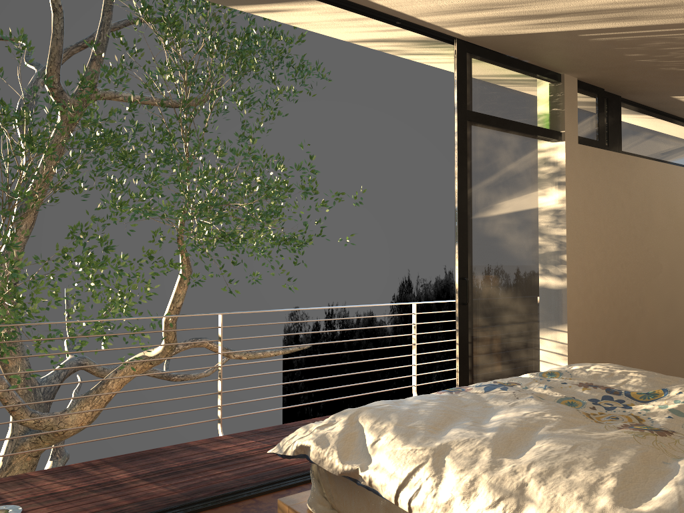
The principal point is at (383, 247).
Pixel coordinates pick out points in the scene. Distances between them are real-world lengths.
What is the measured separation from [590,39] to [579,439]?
8.57 feet

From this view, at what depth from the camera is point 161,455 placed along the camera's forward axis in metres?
3.30

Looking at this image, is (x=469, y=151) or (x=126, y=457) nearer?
(x=126, y=457)

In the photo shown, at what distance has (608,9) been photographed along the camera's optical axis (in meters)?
2.89

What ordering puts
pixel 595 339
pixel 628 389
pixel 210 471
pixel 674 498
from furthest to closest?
pixel 595 339 > pixel 210 471 > pixel 628 389 > pixel 674 498

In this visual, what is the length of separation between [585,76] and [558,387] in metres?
2.82

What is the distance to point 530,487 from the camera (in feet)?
4.52

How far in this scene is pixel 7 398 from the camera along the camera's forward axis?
833 centimetres

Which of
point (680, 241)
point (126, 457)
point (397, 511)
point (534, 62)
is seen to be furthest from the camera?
point (680, 241)

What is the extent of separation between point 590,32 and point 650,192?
2.24m

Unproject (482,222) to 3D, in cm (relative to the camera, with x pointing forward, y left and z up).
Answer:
(377, -63, 16)

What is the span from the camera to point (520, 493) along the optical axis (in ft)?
4.52

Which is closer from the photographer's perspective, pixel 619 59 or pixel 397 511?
pixel 397 511

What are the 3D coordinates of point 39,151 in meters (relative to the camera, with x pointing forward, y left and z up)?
(5.69, 3.32, 0.93)

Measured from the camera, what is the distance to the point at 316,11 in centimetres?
342

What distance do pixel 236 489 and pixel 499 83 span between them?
2.90 meters

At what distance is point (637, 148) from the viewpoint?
5.12 meters

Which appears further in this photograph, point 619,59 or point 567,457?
point 619,59

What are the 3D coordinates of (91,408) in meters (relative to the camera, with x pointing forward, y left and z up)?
(9.34, 4.62, -2.54)

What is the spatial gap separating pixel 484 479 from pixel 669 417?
0.80 metres

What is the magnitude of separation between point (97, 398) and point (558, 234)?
26.6 ft

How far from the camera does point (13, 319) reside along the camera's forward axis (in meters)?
4.73

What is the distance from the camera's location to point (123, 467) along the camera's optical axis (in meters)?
3.12
